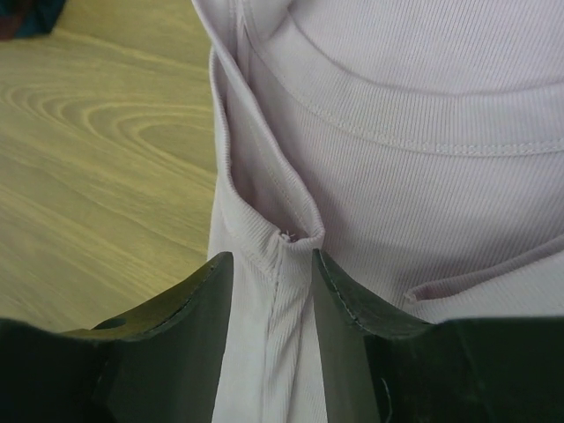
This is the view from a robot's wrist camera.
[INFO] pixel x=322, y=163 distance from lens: 17.9 cm.
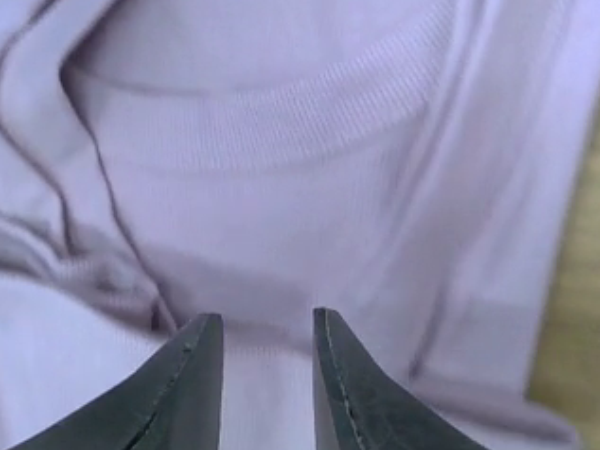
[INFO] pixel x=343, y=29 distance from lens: 21.2 cm.
